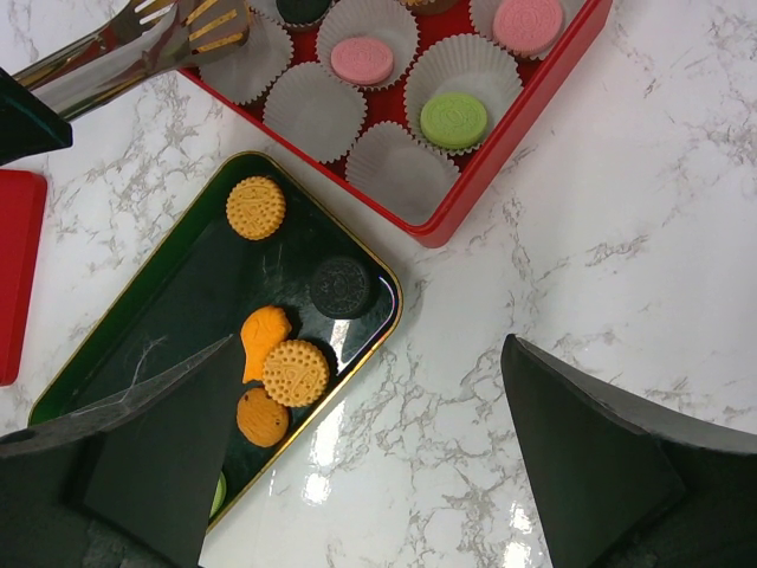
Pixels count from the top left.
If the image is read out row by row starting from the top, is the pink cookie located at (x=361, y=59) reached before the orange cookie located at (x=266, y=328)? yes
Gripper's leading side when heading for the orange cookie located at (x=266, y=328), camera view: right or left? left
If the gripper pushed the orange cookie located at (x=266, y=328) sideways away from itself, which way would the orange cookie located at (x=266, y=328) slide, right or left, from the camera's view? left
